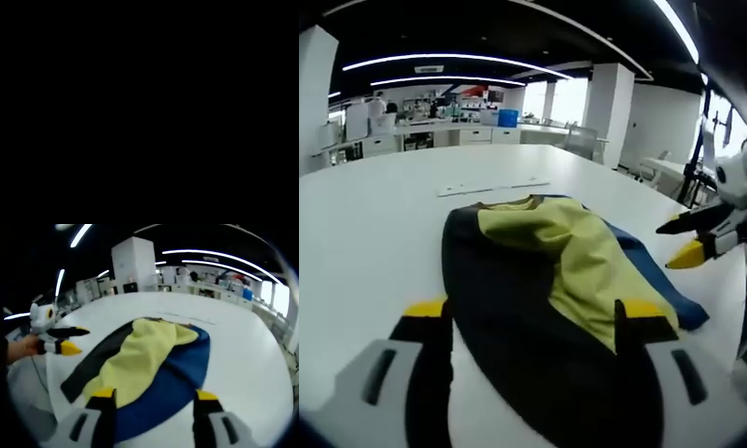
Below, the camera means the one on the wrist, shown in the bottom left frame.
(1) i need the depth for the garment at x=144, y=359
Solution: 182 mm
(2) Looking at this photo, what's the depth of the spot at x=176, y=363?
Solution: 199 mm
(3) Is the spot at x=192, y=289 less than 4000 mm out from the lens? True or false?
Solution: true
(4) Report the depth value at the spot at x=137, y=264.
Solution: 2058 mm
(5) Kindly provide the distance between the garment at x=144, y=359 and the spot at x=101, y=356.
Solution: 141 mm
